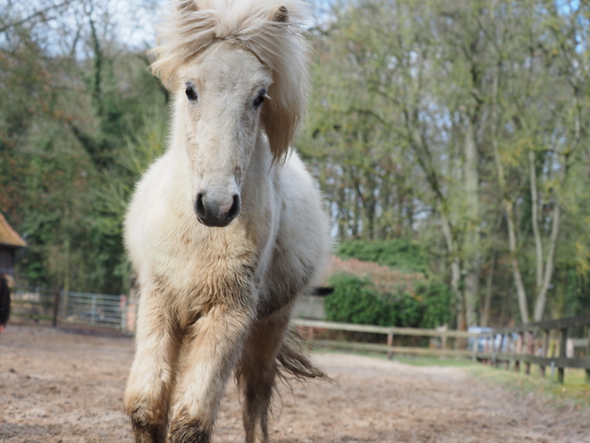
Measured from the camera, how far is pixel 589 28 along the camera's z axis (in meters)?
16.5

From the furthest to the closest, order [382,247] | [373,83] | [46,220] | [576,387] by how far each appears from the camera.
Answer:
[46,220], [382,247], [373,83], [576,387]

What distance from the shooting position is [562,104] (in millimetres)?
20219

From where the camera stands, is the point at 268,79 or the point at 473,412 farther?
the point at 473,412

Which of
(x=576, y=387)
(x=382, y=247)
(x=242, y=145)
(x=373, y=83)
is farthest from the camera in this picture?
(x=382, y=247)

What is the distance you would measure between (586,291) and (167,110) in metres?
22.7

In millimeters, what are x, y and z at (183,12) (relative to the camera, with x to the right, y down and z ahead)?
(-604, -1135, 3355)

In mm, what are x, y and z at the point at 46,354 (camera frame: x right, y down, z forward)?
(-4877, 2609, 12109)

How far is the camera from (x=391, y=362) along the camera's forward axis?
734 inches

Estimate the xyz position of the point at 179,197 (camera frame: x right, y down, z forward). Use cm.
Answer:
(-66, -14, 351)

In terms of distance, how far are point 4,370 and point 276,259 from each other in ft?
20.0

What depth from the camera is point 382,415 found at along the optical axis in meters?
7.22

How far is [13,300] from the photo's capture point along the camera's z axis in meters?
23.7

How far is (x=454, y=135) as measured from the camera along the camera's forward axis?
990 inches

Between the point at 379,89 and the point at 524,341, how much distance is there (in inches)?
422

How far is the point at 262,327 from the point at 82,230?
2720 centimetres

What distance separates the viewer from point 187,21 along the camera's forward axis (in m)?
3.30

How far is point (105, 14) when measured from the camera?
55.4 feet

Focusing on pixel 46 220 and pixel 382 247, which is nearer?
pixel 382 247

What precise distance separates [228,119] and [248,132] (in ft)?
0.60

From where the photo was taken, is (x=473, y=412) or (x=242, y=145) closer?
(x=242, y=145)

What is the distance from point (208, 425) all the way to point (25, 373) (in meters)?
6.23

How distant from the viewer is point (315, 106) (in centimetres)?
2075
